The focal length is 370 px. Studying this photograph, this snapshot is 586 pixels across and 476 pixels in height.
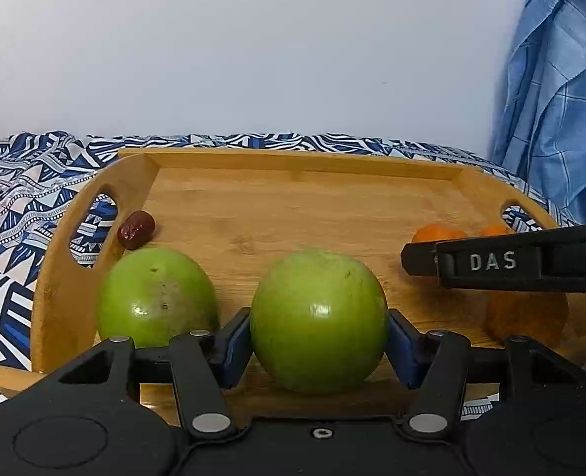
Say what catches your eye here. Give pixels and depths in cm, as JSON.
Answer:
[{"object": "wooden tray", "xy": [304, 211], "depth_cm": 28.6}, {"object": "large green fruit", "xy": [319, 311], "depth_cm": 11.6}]

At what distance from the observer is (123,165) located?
0.915 ft

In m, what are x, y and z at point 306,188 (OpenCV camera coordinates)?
(0.011, -0.043, 0.316)

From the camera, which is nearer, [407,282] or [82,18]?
[407,282]

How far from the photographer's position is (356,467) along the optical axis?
5.1 centimetres

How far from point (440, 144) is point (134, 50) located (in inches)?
20.18

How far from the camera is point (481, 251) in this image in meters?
0.128

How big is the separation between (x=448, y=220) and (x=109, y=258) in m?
0.266

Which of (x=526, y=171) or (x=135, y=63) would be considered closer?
(x=135, y=63)

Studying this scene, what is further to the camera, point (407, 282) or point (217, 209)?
point (217, 209)

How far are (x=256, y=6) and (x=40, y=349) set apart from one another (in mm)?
457

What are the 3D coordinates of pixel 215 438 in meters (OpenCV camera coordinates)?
(-0.014, 0.036, 0.058)

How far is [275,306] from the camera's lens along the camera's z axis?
122 mm

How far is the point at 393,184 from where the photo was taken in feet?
1.120

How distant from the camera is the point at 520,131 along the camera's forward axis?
1.790 ft

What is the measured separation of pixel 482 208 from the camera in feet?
1.037

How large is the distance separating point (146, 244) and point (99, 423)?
0.632 ft

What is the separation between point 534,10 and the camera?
1.367ft
